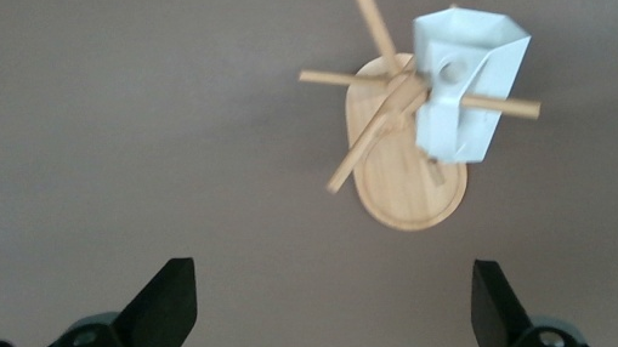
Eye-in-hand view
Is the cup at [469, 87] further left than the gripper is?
No

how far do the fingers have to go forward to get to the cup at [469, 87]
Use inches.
About 6.3 inches

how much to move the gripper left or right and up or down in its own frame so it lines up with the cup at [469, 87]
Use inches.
Right: 3.2 inches and up: 2.5 inches

